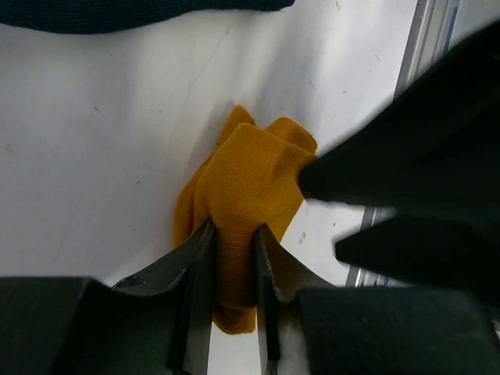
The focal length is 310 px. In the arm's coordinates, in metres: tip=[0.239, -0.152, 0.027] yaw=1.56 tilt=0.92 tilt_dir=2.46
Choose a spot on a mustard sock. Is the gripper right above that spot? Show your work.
Mustard sock: at (244, 187)
Going straight down, the gripper lands at: (209, 214)
Gap right in the image ≈ -0.005 m, after correcting for the viewing angle (in raw pixels, the point is right of the landing spot)
Gap up in the image ≈ 0.022 m
Image right, in the arm's axes = (cos(yaw), sin(yaw)) = (cos(1.56), sin(1.56)) = (0.011, 1.000)
Image up, in the arm's axes = (-sin(yaw), cos(yaw)) = (-1.000, 0.011)
Move = gap right × image right + gap up × image up = -0.005 × (0.011, 1.000) + 0.022 × (-1.000, 0.011) = (-0.022, -0.005) m
New position = tip + move = (0.239, -0.152) + (-0.022, -0.005) = (0.217, -0.157) m
Distance to move = √((-0.022)² + (-0.005)²) = 0.023 m
Lined up (within 0.02 m)? 0.023 ≥ 0.02, so no
